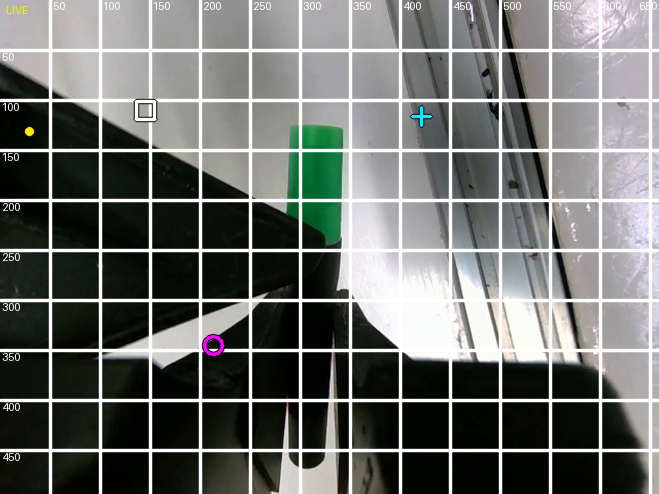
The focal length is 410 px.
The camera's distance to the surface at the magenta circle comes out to 0.090 metres.
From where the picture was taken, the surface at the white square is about 0.327 metres away.
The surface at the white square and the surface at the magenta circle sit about 0.299 metres from each other.
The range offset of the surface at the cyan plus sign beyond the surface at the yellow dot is 0.186 metres.
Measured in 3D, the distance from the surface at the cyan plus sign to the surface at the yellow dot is 0.230 metres.
